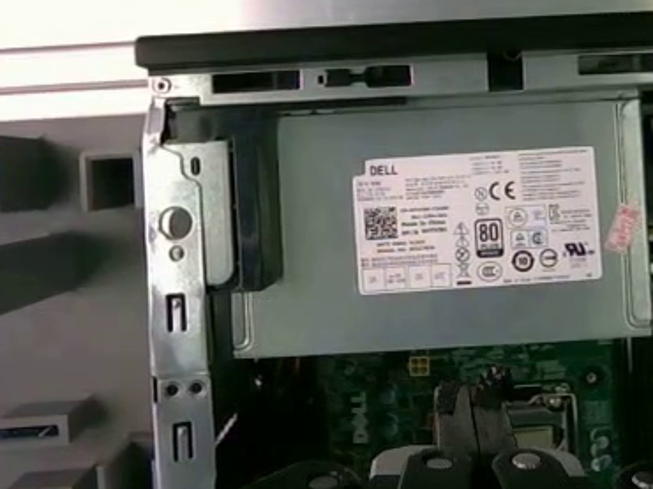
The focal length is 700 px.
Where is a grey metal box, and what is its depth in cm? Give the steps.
Pixel: (313, 313)
Opposite edges: (431, 108), (444, 347)
Size in the image = sqrt((444 - 431)**2 + (347 - 108)**2) = 239 px
Physical size ~ 7.6 cm
Depth = focal length * physical size / size in the image = 700 * 7.6 / 239 = 22.3 cm
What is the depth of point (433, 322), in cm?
22.1
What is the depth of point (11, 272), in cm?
30.9
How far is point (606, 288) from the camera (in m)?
0.222
